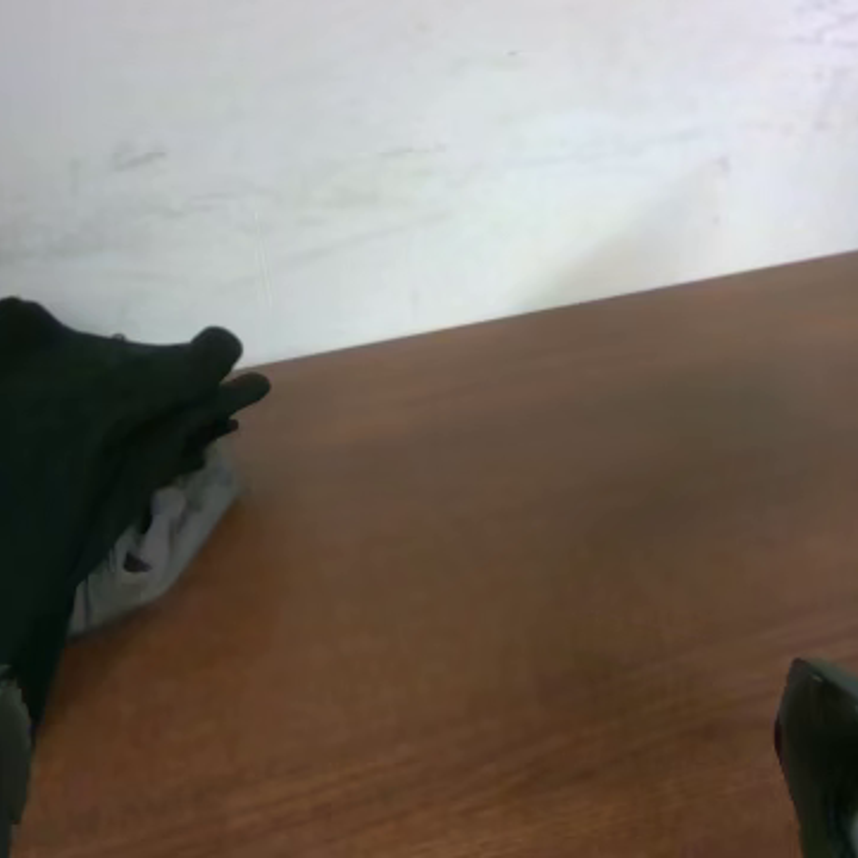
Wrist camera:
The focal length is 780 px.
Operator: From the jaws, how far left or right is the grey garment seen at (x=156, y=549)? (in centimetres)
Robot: left 12.3
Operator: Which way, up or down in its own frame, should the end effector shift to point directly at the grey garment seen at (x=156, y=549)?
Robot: down
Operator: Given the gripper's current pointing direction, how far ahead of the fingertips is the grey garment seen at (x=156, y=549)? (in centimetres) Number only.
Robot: 24.0
